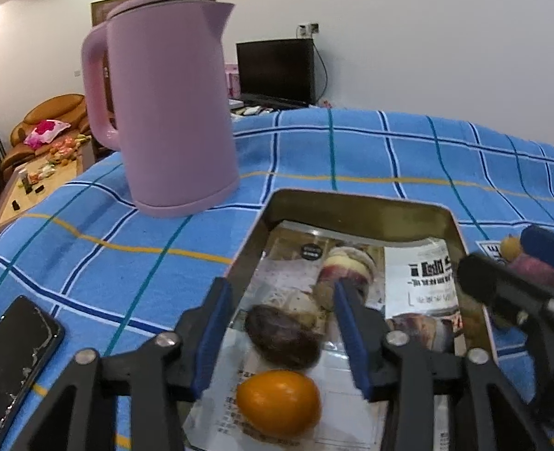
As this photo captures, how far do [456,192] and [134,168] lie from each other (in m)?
0.380

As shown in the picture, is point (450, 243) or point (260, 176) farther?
point (260, 176)

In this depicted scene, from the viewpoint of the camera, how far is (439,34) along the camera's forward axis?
1000mm

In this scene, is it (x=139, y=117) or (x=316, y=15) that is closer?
(x=139, y=117)

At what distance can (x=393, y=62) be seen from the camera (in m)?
1.279

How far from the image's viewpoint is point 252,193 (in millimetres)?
319

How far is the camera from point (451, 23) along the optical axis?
3.014 ft

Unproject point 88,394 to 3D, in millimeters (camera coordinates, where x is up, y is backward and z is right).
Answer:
(-44, -51, -49)

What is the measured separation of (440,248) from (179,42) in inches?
11.49

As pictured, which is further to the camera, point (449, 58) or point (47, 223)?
point (449, 58)

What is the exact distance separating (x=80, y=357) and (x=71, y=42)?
443.9 centimetres

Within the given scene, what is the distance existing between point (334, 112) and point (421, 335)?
0.348 meters

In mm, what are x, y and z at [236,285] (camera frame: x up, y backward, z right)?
(-39, -179, -26)

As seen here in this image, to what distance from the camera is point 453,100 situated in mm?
1132

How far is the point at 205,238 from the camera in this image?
0.254 metres

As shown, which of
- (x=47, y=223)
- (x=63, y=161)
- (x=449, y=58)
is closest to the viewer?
(x=47, y=223)

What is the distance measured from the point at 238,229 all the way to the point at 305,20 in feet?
6.206

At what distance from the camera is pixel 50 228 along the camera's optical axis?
0.231m

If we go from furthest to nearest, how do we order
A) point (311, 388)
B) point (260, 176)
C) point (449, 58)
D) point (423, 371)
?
1. point (449, 58)
2. point (260, 176)
3. point (311, 388)
4. point (423, 371)

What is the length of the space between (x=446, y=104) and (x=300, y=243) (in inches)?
55.72

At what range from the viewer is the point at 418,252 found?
21.9cm

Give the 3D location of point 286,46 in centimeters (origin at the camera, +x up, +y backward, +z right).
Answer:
(117.9, -159.7, 5.7)

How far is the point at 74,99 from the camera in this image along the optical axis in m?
2.661
